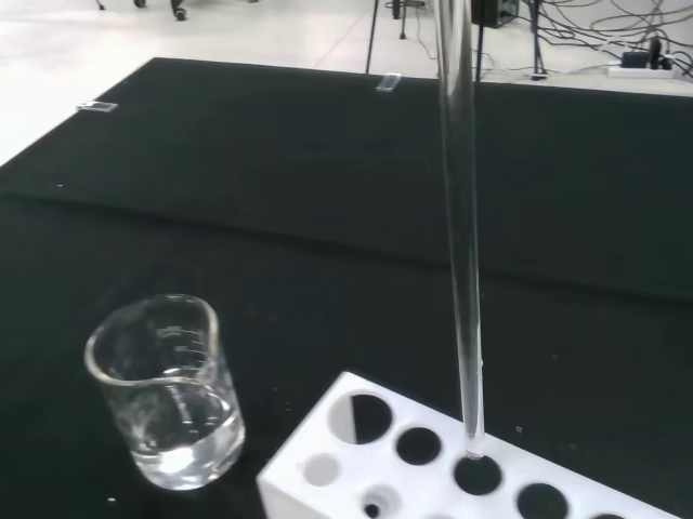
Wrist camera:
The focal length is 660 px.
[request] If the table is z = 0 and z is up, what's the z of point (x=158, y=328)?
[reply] 0.078 metres.
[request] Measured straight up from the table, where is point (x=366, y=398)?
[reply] 0.085 metres.
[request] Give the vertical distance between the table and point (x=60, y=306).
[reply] 0.000 metres.
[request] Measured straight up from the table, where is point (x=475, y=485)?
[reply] 0.088 metres.
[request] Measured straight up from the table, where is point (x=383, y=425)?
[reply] 0.083 metres.
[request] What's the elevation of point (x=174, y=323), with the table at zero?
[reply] 0.079 metres.
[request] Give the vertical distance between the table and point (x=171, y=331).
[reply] 0.073 metres.
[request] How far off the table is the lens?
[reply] 0.347 metres.
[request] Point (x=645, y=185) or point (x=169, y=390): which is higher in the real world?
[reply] Point (x=169, y=390).
